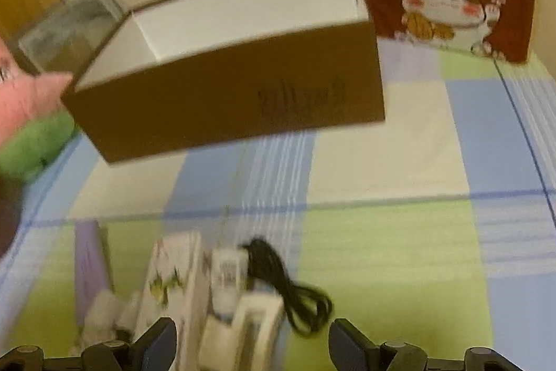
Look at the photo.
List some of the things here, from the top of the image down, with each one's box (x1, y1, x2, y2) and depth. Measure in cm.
- purple object: [74, 220, 112, 331], 35.9 cm
- black coiled cable: [241, 237, 334, 337], 28.1 cm

